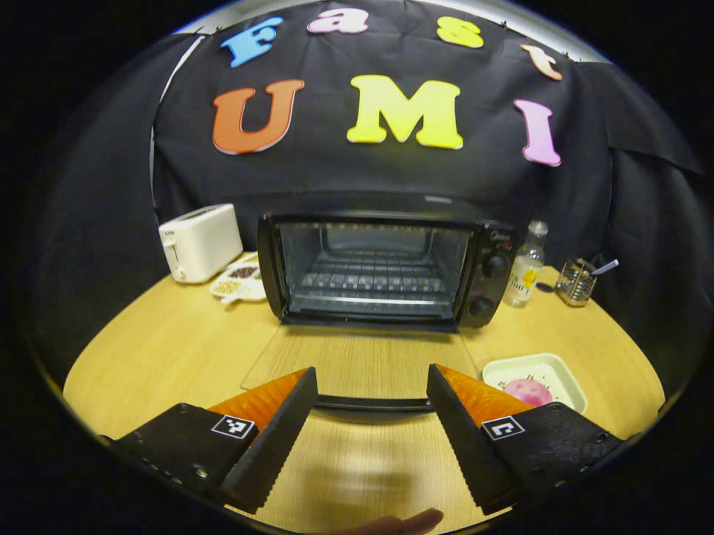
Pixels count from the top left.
- Is pixel (204, 377) or pixel (311, 157) the nearer one?
- Pixel (204, 377).
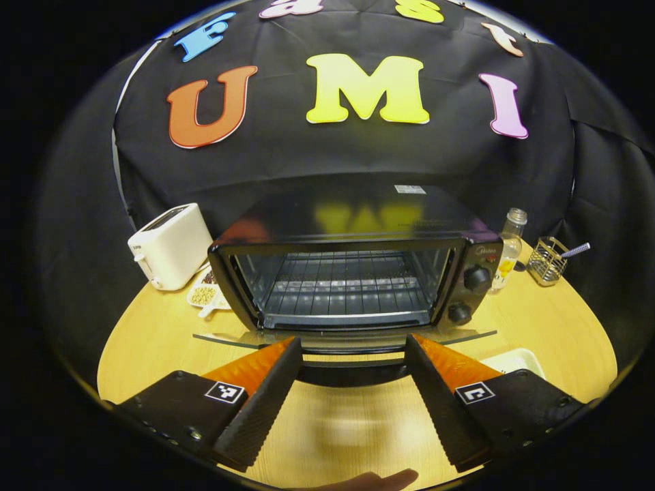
- Is pixel (441, 173) or pixel (471, 266) the nearer one?
- Pixel (471, 266).
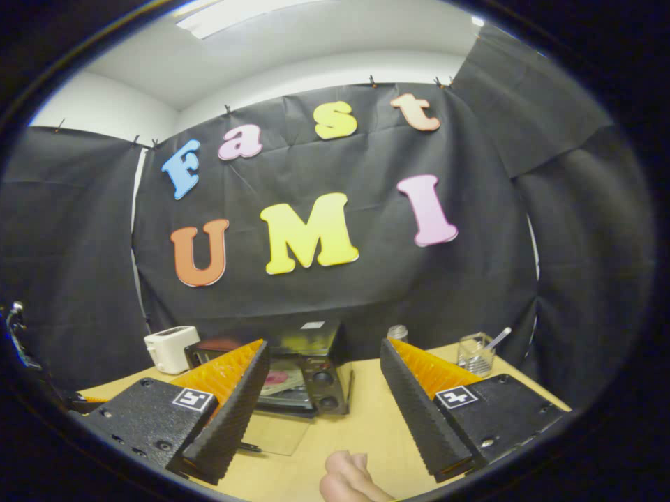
- Is pixel (444, 139) or pixel (275, 421) the nearer one?
- Pixel (275, 421).
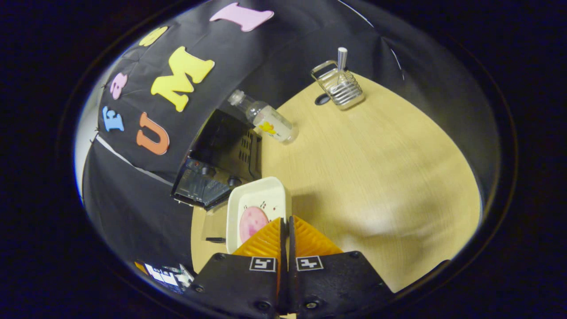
- Is pixel (368, 230) or pixel (246, 201) the nearer one?
- Pixel (368, 230).
